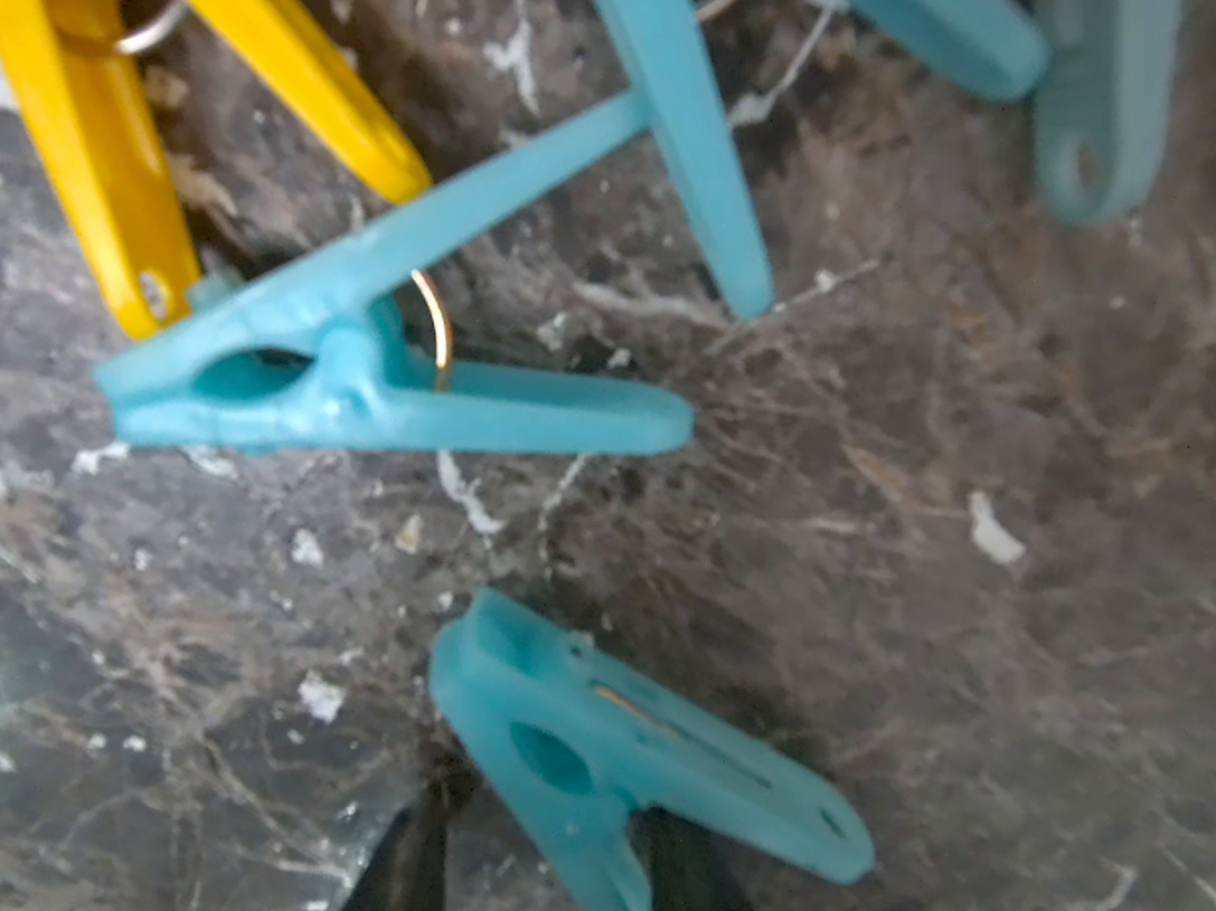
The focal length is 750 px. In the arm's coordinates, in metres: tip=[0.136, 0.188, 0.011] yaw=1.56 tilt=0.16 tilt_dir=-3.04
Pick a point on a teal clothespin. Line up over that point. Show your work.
Teal clothespin: at (637, 775)
Where the gripper would land: (547, 847)
Error right in the picture ≈ 0.009 m
Error up in the picture ≈ 0.018 m
Picture right, in the arm's axes = (cos(yaw), sin(yaw)) = (cos(1.56), sin(1.56)) = (0.011, 1.000)
Picture up, in the arm's axes = (-sin(yaw), cos(yaw)) = (-1.000, 0.011)
Move = error right · picture right + error up · picture up = 0.009 · (0.011, 1.000) + 0.018 · (-1.000, 0.011) = (-0.018, 0.009) m
Target = tip + move = (0.136, 0.188) + (-0.018, 0.009) = (0.118, 0.197) m
Length of the move = √((-0.018)² + 0.009²) = 0.02012 m
Lined up to begin with (within 0.02 m)? 0.02012 ≥ 0.02, so no
